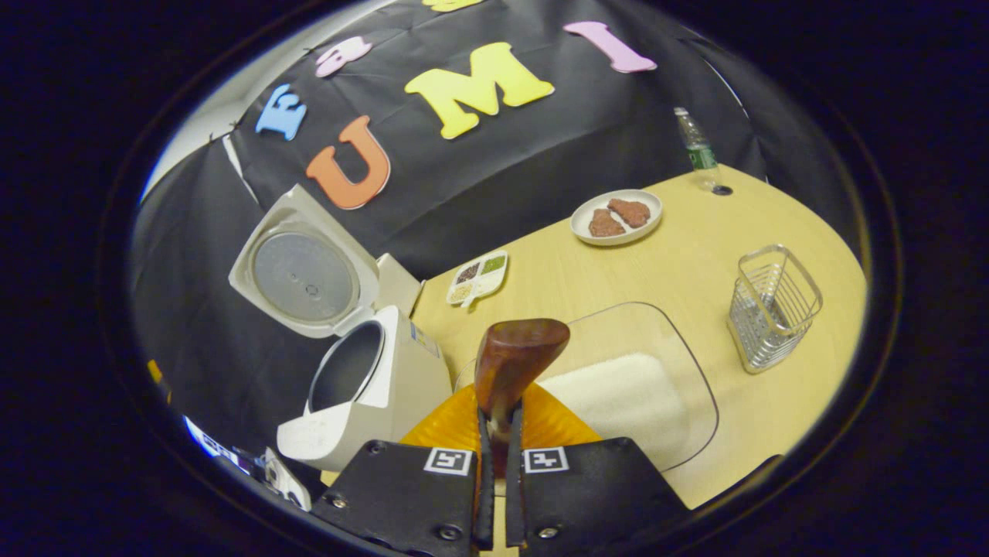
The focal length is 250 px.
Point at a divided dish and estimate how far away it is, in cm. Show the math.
Location: (477, 278)
Edge pixels: (445, 296), (508, 263)
Apparent size = sqrt((508 - 445)^2 + (296 - 263)^2) = 71 px
True size: about 17.0 cm
Distance = focal length * true size / apparent size = 250 * 17.0 / 71 = 59.9 cm
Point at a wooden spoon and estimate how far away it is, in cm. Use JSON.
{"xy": [511, 364], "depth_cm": 8.2}
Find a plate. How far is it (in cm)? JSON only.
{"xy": [615, 216], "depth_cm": 47.4}
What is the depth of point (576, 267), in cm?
43.0
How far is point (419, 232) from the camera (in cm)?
72.2
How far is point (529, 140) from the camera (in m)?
0.553
